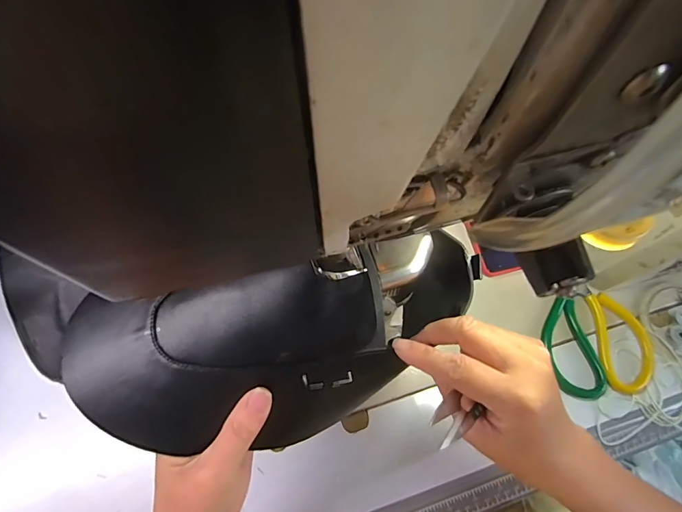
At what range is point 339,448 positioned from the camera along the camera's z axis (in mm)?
400

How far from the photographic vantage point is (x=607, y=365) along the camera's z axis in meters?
0.398

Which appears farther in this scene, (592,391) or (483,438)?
(592,391)

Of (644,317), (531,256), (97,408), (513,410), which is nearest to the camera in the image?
(531,256)

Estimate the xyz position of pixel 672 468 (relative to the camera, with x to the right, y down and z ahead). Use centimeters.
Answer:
(85.8, 54.9, 101.0)

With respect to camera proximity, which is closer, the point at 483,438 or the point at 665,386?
the point at 483,438

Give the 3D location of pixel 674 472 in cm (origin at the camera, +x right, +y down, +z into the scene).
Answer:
(85.7, 55.6, 100.4)

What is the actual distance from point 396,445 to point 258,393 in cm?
21.4

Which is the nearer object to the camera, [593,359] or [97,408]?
[97,408]

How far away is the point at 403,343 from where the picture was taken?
25.2cm

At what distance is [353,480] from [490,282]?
238mm

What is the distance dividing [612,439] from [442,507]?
7.05 inches

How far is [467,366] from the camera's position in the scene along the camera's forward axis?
227 millimetres

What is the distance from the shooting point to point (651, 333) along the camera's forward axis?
1.367 ft

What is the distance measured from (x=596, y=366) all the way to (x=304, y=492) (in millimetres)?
311

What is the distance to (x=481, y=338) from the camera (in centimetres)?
23.6

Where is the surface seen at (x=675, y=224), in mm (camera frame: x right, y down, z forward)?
(268, -25, 313)

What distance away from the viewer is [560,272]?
0.120 m

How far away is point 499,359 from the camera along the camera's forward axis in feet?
0.758

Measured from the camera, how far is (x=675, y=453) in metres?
1.037

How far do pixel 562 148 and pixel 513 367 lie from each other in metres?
0.161

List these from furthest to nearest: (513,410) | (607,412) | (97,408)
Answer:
(607,412), (97,408), (513,410)

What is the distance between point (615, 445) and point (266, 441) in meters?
0.339
